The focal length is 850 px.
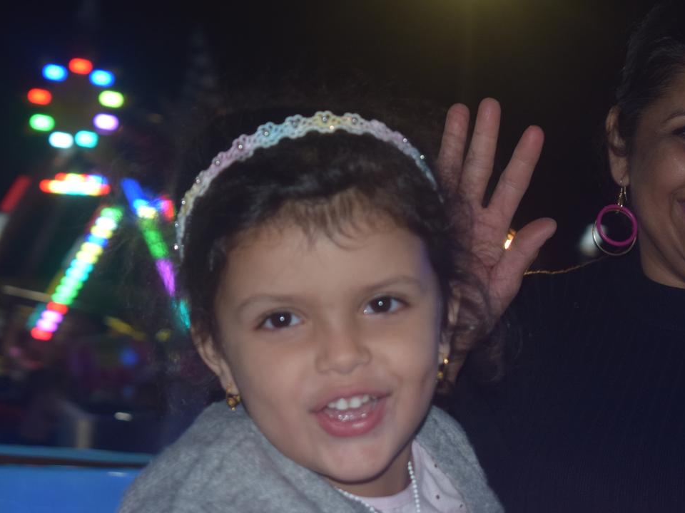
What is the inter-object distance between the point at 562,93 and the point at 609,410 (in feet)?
18.1

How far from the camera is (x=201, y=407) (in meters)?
1.52

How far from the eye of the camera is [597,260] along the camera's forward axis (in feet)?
5.28

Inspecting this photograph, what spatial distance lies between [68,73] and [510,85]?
11.3 feet

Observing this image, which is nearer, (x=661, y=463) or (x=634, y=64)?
(x=661, y=463)

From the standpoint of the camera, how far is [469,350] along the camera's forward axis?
4.69 feet

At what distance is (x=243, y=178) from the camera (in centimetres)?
115

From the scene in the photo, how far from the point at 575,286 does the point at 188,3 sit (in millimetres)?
6965

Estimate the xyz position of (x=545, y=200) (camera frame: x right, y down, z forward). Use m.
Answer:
(1.63, -0.45, 6.82)

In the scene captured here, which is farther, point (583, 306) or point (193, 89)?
point (193, 89)

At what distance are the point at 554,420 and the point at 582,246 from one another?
8.72 meters

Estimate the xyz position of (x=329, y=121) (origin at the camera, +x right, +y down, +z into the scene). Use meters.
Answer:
(-0.02, -0.19, 1.19)

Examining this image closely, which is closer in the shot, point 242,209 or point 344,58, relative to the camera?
point 242,209

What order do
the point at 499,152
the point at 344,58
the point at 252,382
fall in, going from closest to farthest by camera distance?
the point at 252,382, the point at 499,152, the point at 344,58

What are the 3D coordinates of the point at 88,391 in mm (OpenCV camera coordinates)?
(-1677, 891, 5573)

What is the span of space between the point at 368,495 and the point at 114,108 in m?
5.27

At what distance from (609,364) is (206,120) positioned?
2.51ft

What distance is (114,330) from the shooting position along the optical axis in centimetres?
631

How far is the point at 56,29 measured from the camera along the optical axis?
7641 millimetres

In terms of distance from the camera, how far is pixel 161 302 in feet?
4.55

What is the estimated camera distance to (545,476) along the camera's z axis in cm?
132

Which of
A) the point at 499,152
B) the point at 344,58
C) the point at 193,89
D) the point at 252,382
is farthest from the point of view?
the point at 193,89

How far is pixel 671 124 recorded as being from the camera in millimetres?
1412
